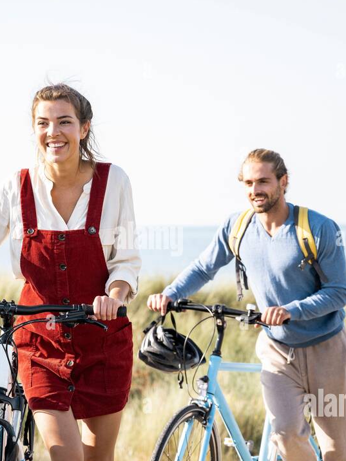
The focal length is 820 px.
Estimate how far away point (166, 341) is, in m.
4.293
